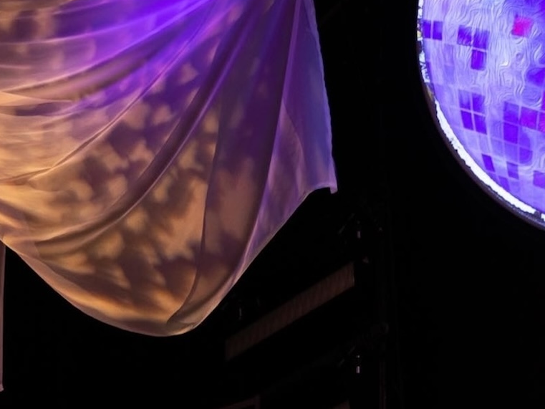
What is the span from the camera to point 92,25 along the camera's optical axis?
3.53 metres

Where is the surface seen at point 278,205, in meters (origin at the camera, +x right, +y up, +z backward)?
(0.01, 0.00, -3.72)

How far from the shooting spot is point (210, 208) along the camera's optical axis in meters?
3.68

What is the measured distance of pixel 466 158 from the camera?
3048 mm

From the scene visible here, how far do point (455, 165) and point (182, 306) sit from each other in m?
0.89

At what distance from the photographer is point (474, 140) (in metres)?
3.02

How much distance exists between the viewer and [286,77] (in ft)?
12.4

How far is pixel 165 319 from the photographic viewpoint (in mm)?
3706

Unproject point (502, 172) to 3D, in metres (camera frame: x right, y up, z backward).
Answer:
(0.43, 0.06, -2.99)

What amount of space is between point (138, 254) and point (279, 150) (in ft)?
1.35

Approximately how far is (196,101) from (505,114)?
3.11 feet

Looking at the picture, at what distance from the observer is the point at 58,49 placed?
3474 millimetres

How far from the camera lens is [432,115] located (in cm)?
310

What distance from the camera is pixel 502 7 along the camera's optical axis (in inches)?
116

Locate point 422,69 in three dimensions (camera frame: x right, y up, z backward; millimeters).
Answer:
(290, 260, -3143)
